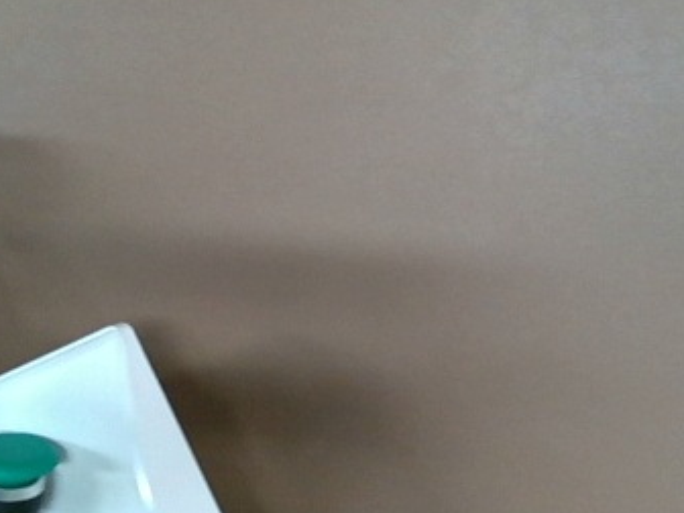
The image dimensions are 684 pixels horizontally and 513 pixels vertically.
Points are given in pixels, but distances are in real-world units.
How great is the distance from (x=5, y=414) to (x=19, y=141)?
15.0 centimetres

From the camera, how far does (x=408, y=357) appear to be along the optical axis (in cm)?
41.2

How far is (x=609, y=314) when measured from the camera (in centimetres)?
39.8

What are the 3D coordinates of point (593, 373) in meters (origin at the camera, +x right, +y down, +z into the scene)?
(0.128, 0.060, 0.403)

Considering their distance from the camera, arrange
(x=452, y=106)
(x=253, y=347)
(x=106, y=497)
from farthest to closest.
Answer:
(x=253, y=347) > (x=452, y=106) > (x=106, y=497)

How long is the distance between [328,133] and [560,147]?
116 millimetres

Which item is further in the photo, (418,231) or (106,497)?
(418,231)

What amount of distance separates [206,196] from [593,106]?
0.20 m

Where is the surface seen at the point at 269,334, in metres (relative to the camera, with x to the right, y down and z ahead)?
(-0.039, 0.042, 0.419)

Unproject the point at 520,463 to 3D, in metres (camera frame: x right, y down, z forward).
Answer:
(0.093, 0.109, 0.414)

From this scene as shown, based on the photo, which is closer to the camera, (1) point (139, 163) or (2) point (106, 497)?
(2) point (106, 497)

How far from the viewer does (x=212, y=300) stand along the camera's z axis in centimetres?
41.9

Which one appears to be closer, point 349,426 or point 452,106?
point 452,106

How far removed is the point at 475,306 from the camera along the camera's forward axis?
0.41m

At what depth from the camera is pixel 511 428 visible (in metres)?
0.41

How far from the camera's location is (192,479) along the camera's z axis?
0.34m

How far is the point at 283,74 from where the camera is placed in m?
0.40

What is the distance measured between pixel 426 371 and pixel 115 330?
16.1 centimetres

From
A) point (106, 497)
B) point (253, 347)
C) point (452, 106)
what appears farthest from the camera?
point (253, 347)

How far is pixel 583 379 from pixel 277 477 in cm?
17.0

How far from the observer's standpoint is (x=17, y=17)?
41.0 centimetres

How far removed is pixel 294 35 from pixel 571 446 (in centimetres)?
25.5

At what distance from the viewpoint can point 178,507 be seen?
12.68 inches
